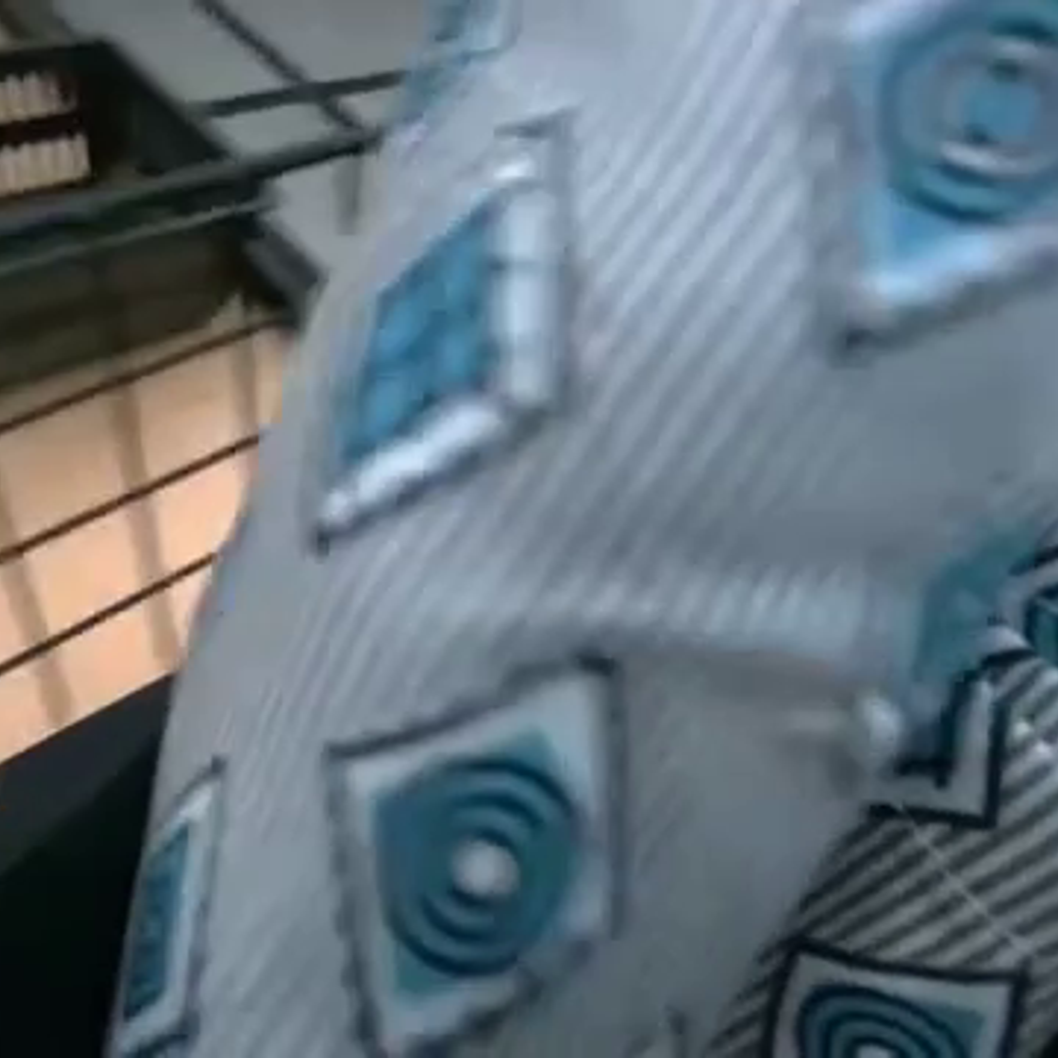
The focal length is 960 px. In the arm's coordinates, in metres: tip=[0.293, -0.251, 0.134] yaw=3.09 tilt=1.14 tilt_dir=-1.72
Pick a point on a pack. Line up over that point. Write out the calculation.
Pack: pixel (662, 530)
Going straight down, the gripper lands at: (346, 1053)
Gap right in the picture ≈ -0.010 m (measured in the arm's xy plane; from this camera angle, the point appears right of the landing spot)
Gap up in the picture ≈ -0.027 m (measured in the arm's xy plane; from this camera angle, the point appears above the landing spot)
Picture right, in the arm's axes = (cos(yaw), sin(yaw)) = (cos(3.09), sin(3.09)) = (-0.999, 0.052)
Picture up, in the arm's axes = (-sin(yaw), cos(yaw)) = (-0.052, -0.999)
Move = gap right * picture right + gap up * picture up = -0.010 * (-0.999, 0.052) + (-0.027) * (-0.052, -0.999) = (0.011, 0.026) m
Goal = tip + move = (0.293, -0.251) + (0.011, 0.026) = (0.304, -0.225) m
Length of the move = sqrt(0.011^2 + 0.026^2) = 0.028 m
Lined up to begin with (within 0.02 m)? 0.028 >= 0.02, so no
